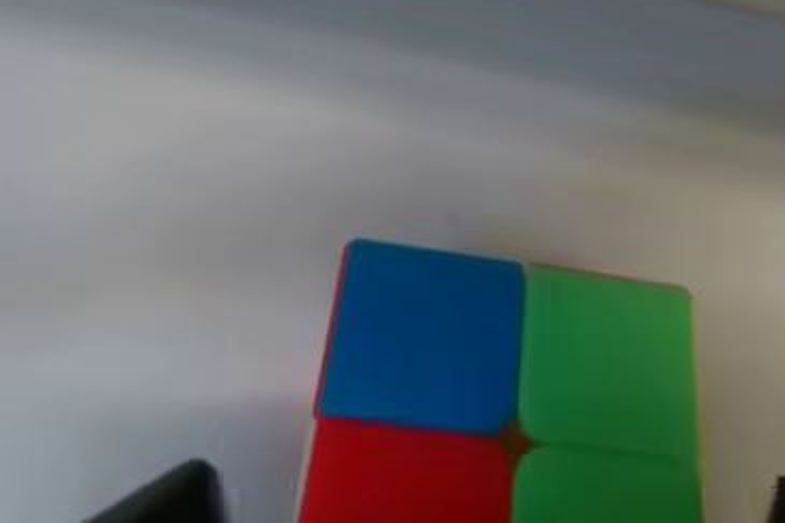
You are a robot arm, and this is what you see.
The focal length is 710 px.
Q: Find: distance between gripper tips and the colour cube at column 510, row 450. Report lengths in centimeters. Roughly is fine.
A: 1 cm.
